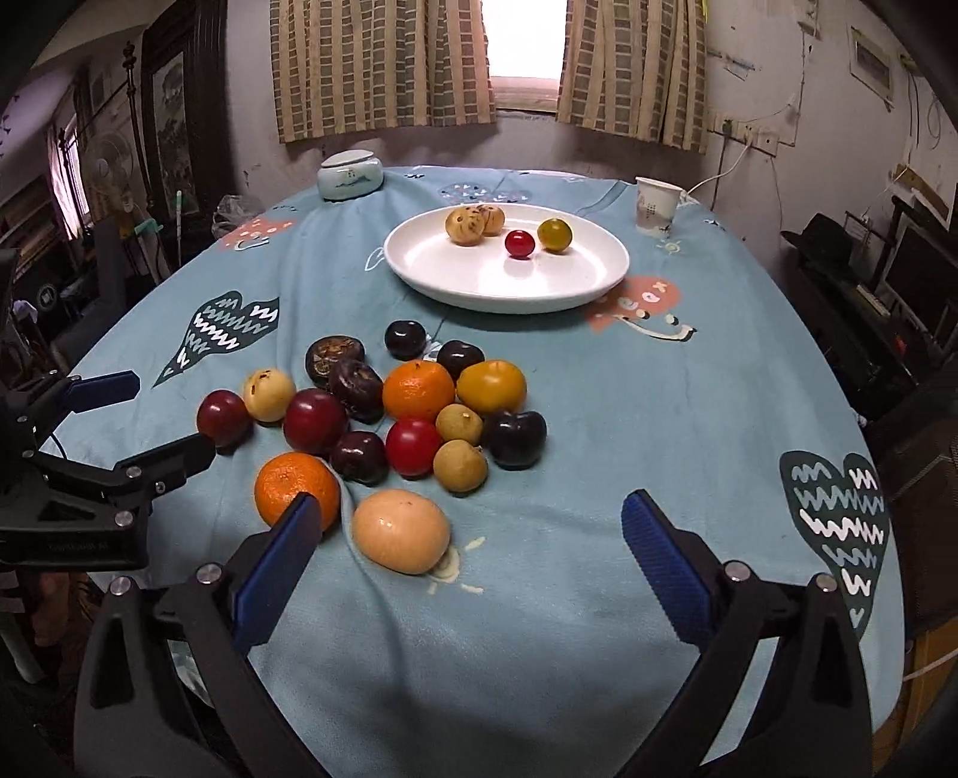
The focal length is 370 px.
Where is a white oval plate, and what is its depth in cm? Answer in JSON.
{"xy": [480, 276], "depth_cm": 35.6}
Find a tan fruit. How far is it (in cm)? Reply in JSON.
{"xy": [460, 468], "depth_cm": 18.5}
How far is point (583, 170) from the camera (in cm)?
103.7
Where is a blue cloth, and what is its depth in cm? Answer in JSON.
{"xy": [543, 663], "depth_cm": 12.7}
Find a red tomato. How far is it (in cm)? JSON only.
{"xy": [414, 441], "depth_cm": 19.6}
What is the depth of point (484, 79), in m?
0.855
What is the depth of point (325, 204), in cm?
61.4
